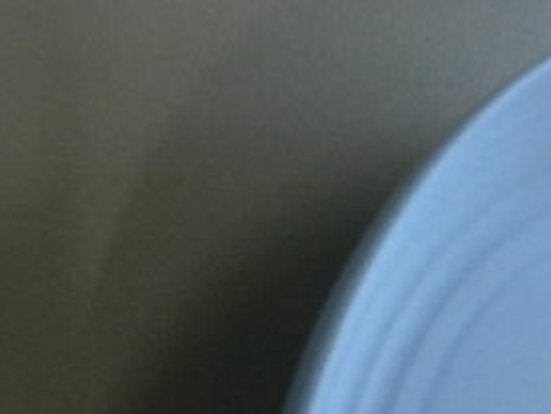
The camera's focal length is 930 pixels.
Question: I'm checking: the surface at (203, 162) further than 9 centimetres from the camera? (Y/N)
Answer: Y

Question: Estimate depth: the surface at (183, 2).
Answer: Roughly 18.8 centimetres

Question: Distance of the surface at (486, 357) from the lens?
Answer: Roughly 20.6 centimetres

